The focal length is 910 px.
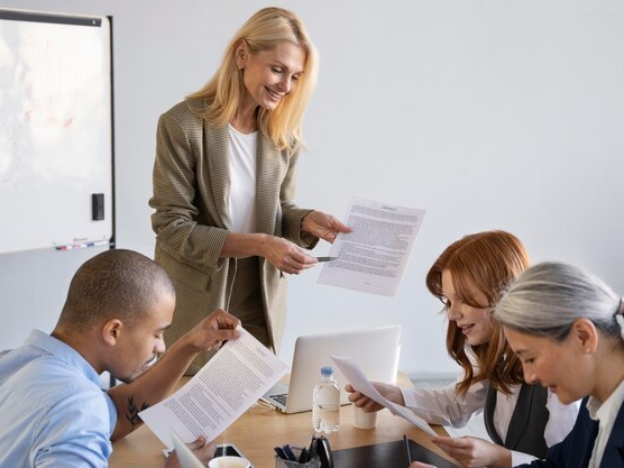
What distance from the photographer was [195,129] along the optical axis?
105 inches

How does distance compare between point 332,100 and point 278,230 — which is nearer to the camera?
point 278,230

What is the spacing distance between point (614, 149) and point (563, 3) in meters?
0.83

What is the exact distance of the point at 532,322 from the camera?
1621 millimetres

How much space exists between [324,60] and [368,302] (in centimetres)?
129

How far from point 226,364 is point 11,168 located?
200 cm

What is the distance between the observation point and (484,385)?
94.7 inches

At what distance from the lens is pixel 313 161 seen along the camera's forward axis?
4.62m

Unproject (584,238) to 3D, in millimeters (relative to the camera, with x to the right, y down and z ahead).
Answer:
(1490, 25, 4954)

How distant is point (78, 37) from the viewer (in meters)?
3.82

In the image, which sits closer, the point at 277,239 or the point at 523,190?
the point at 277,239

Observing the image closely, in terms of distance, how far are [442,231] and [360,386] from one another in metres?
2.71

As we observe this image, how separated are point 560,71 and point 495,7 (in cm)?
50

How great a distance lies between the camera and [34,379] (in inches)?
64.2

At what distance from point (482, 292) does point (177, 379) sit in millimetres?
779

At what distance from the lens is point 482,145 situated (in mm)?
4806

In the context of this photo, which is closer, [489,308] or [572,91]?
[489,308]

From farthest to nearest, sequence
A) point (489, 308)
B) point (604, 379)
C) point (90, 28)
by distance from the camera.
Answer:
point (90, 28) > point (489, 308) > point (604, 379)

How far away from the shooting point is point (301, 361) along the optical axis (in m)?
2.32

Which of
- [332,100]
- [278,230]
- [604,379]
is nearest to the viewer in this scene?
[604,379]

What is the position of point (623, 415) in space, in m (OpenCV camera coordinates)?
(0.56, 0.33, 1.64)

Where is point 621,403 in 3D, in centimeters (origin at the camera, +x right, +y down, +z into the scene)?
(57, 31, 165)

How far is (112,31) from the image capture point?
398 centimetres
